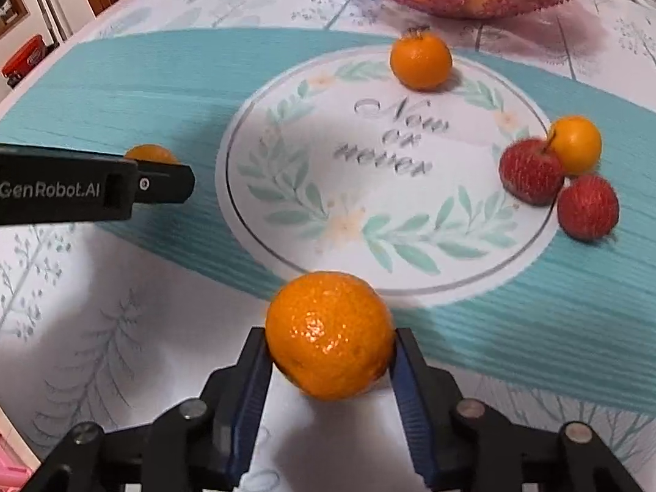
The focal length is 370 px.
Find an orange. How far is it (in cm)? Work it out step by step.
Pixel: (327, 325)
Edges: (287, 283), (371, 383)
Span in the image = sqrt((371 - 287)**2 + (383 - 283)**2) = 131 px
Actual span ~ 3.9 cm
Distance from the camera = focal length * actual span / span in the image = 370 * 3.9 / 131 = 11.0 cm
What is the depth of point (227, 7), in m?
0.35
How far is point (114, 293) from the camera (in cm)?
17.0
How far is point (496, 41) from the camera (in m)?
0.26
